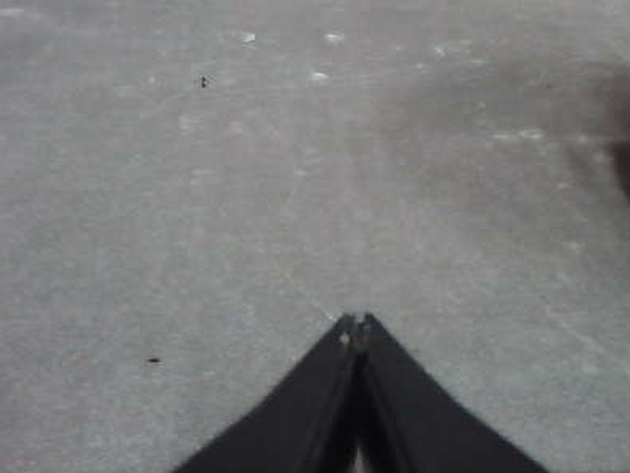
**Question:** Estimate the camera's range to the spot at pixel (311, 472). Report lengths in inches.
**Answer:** 3.3 inches

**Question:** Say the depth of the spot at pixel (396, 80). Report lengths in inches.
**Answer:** 19.1 inches

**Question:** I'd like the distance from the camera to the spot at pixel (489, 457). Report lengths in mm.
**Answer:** 83 millimeters

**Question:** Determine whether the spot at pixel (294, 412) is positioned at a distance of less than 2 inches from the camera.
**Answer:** No

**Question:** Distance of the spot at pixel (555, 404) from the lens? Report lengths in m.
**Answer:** 0.266 meters

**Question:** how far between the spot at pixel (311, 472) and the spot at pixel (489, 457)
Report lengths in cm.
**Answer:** 2.0 centimeters

